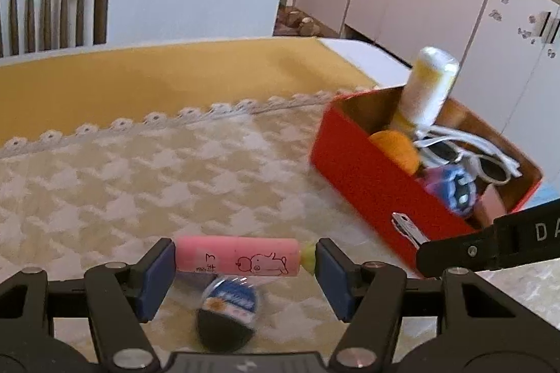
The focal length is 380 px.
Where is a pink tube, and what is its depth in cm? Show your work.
Position in the image: (236, 257)
Edges: (242, 276), (243, 237)
Apparent size = √((243 − 242)² + (276 − 237)²) = 39 px
Physical size ≈ 1.6 cm
Depth = focal length × physical size / apparent size = 380 × 1.6 / 39 = 15.6 cm
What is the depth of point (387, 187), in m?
0.280
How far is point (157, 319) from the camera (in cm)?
21.3
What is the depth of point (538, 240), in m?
0.094
